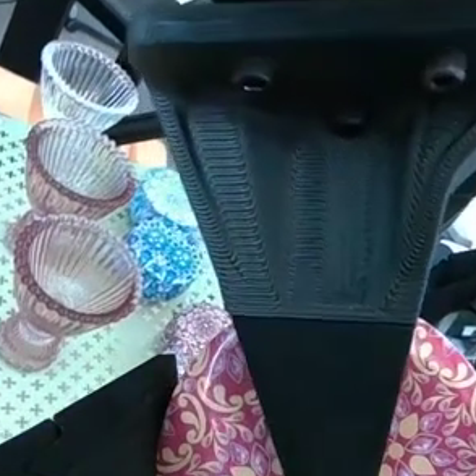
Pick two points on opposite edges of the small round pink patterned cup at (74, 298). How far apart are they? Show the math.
Actual size ≈ 5.9 cm
Edge pixels: (13, 285), (132, 311)
Apparent size = √((132 - 13)² + (311 - 285)²) = 122 px
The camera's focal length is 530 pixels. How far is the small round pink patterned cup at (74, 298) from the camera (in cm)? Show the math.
Distance from the camera = focal length × actual size / apparent size = 530 × 5.9 / 122 = 25.6 cm
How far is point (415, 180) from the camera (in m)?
0.070
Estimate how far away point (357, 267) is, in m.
0.074
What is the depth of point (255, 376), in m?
0.079
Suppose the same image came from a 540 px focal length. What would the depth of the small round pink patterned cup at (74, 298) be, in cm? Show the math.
Distance from the camera = focal length × actual size / apparent size = 540 × 5.9 / 122 = 26.1 cm
